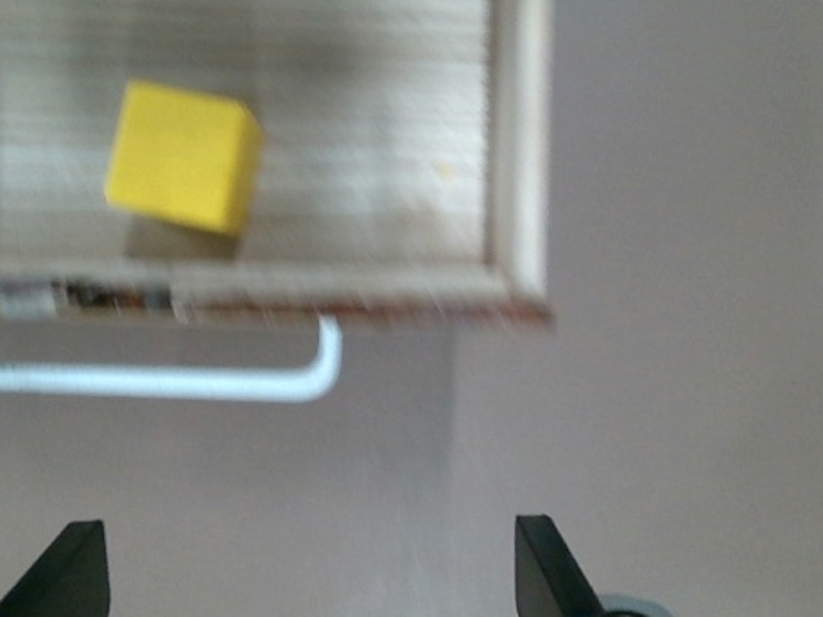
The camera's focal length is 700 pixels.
With x increasing rightward, is the step dx from the image centre to the yellow block at pixel (187, 147) positive?

no

Which way should the camera turn, right or left, for the yellow block at pixel (187, 147) to still be visible after whatever is at the centre of the current view has left the frame?

left

